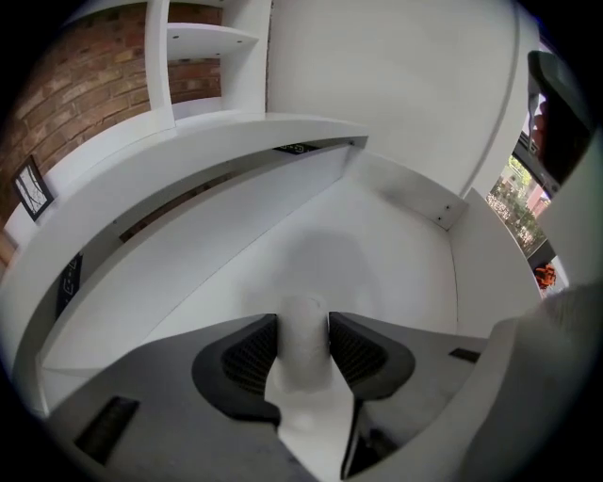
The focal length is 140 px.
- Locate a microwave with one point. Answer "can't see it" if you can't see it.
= can't see it
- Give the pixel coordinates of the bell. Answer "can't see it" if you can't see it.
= can't see it
- small white cylinder visible? (yes/no)
= Yes.
- In this picture, how far from the camera is the point at (426, 248), in cm? Digits only.
= 19.7
- For the point at (345, 164) and the point at (199, 208), whose distance to the camera is larger?
= point at (345, 164)
